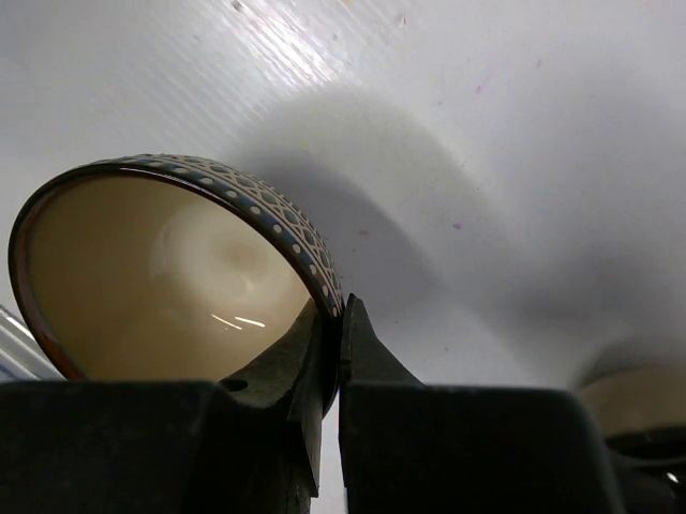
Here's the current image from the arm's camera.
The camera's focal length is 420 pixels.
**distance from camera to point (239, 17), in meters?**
0.164

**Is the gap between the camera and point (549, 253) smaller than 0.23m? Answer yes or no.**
yes

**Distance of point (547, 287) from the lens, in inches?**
7.3

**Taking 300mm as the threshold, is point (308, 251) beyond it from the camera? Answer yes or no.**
no

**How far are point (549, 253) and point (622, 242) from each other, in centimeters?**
2.7

